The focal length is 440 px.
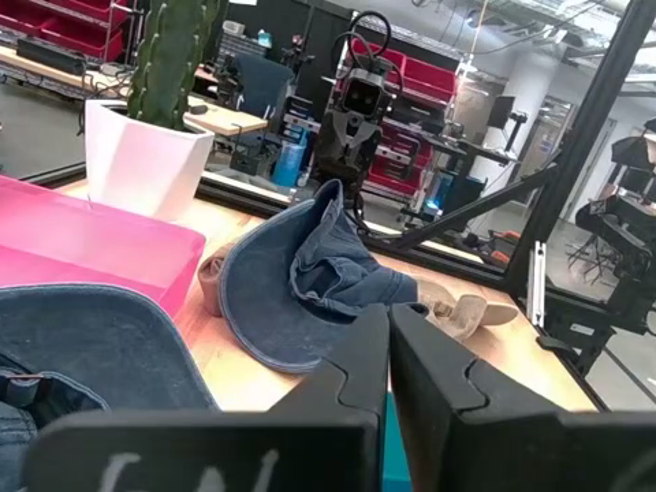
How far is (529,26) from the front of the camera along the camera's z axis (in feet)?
14.790

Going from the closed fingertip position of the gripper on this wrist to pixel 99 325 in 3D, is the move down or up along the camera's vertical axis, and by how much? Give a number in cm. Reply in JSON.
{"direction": "down", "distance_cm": 2.7}

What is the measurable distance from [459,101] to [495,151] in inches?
32.22

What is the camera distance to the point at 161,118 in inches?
20.91

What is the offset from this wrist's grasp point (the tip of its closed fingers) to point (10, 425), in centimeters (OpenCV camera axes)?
(-16.0, 6.2, 9.7)

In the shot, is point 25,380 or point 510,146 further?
point 510,146

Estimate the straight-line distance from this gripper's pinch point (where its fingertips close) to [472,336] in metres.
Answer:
0.521

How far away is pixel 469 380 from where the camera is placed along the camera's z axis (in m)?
0.066

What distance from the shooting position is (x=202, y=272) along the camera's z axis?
0.439 metres

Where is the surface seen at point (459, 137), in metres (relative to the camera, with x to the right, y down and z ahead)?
(1.359, -1.116, 4.488)

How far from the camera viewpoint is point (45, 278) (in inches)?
16.37

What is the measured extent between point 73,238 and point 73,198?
0.134ft

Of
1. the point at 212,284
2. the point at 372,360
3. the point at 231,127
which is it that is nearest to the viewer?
the point at 372,360

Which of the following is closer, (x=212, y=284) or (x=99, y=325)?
(x=99, y=325)

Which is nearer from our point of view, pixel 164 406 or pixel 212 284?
pixel 164 406

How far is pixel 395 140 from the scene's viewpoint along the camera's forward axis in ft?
14.851

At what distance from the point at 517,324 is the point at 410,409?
2.175 ft

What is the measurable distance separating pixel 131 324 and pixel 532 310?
639mm

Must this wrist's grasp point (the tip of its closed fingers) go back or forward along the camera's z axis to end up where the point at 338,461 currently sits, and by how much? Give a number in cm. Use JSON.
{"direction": "back", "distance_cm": 7.4}

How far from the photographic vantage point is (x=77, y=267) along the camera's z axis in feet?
1.472

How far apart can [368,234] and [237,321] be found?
40.8 cm

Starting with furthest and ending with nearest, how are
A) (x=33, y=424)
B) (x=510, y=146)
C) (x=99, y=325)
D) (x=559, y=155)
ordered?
1. (x=510, y=146)
2. (x=559, y=155)
3. (x=99, y=325)
4. (x=33, y=424)

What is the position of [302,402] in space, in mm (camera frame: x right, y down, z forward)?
(-3, 22, 61)

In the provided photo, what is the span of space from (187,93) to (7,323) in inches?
14.54

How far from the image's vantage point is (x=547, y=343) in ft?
2.053

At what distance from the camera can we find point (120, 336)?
27.2cm

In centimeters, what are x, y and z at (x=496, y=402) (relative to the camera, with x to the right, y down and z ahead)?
(2.3, 2.2, 6.0)
